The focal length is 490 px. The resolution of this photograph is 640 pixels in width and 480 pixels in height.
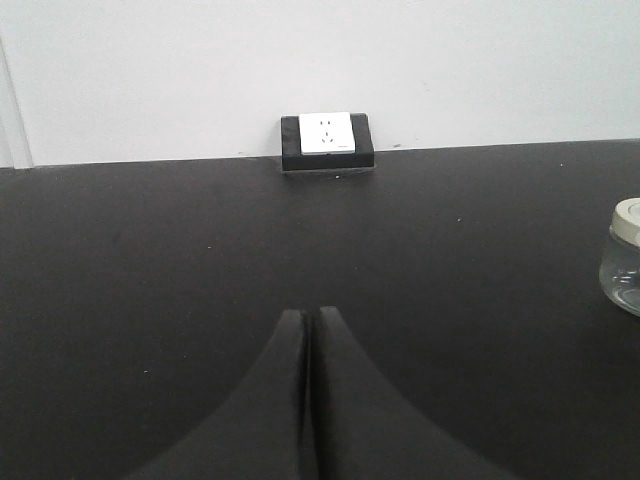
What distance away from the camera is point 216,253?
1.736 feet

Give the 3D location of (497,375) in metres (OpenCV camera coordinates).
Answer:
(0.131, 0.109, 0.343)

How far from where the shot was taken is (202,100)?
32.19 inches

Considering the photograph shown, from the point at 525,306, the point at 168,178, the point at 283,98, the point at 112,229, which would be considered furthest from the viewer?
the point at 283,98

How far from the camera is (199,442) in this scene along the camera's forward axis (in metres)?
0.066

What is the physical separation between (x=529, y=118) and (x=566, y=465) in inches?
27.76

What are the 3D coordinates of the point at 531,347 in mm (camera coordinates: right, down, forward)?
(167, 96, 369)

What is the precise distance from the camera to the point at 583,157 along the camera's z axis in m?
0.792

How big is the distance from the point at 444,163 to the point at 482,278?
362 mm

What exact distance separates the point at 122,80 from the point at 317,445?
0.802 m

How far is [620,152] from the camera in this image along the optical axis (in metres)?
0.808

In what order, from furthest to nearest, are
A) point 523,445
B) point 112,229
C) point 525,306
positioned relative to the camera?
point 112,229 → point 525,306 → point 523,445

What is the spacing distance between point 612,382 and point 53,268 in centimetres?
50.2

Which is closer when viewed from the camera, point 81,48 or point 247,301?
point 247,301

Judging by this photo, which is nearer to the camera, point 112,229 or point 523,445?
point 523,445

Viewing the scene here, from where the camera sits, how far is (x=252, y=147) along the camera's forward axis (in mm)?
856

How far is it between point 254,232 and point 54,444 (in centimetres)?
31.3

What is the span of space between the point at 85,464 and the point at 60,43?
685 millimetres

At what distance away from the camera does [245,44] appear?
78.5cm

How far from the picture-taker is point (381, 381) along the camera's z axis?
0.082 m

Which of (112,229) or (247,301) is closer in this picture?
(247,301)

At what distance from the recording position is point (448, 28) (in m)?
0.790

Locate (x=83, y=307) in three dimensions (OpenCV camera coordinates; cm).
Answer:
(-20.0, 7.9, 44.1)
